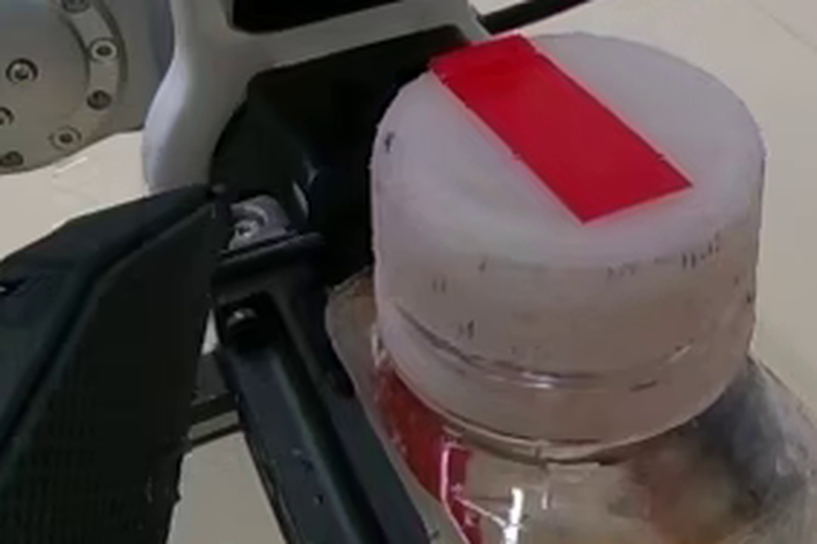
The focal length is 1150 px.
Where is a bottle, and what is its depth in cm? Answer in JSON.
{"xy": [617, 481], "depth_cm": 11.7}
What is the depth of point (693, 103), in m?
0.120
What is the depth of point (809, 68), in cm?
44.5
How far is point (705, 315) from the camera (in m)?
0.110
